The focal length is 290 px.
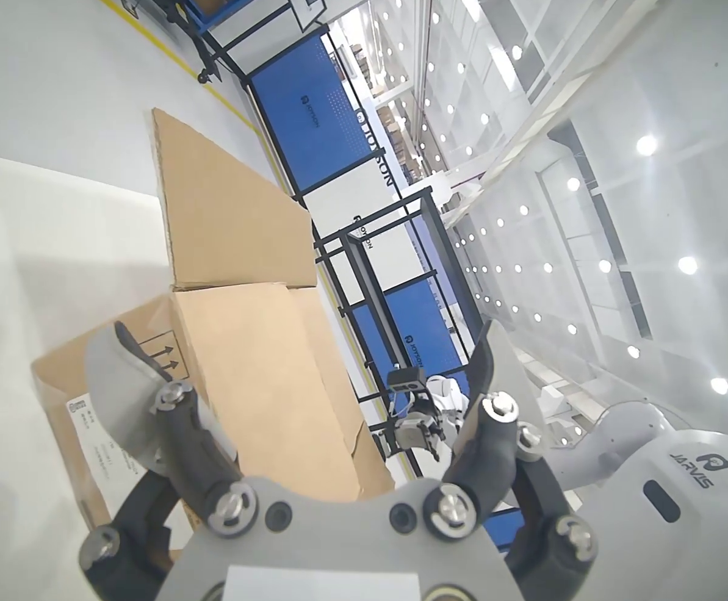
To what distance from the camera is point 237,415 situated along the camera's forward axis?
17.3 cm

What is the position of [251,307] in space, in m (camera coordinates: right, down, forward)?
(-0.094, 0.005, 0.237)

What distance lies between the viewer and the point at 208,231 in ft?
0.67

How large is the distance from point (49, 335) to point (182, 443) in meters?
0.27

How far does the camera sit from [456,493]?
5.7cm

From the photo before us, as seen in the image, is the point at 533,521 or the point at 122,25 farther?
the point at 122,25

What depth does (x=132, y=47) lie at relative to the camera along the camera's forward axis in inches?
55.63

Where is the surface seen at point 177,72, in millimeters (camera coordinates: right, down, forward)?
(-1235, -1524, 1809)

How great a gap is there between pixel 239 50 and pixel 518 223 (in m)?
5.24

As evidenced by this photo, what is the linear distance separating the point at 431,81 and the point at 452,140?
1028 millimetres

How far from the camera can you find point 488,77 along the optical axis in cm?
473.8

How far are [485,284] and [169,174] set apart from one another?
6557mm

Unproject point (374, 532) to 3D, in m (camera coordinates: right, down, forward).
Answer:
(0.002, 0.044, 0.052)

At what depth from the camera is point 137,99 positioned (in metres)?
1.33

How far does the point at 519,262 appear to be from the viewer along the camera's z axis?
584.1cm

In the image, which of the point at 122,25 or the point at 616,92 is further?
the point at 616,92

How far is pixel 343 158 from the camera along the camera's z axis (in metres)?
3.09

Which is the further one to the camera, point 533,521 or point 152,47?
point 152,47

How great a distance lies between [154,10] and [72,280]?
8.934 ft

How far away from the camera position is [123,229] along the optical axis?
1.098 ft

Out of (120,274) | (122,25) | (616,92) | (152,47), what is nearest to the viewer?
(120,274)

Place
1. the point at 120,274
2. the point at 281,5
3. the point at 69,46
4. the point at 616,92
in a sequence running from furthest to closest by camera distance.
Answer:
the point at 616,92 → the point at 281,5 → the point at 69,46 → the point at 120,274

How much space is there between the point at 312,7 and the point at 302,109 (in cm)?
86.8
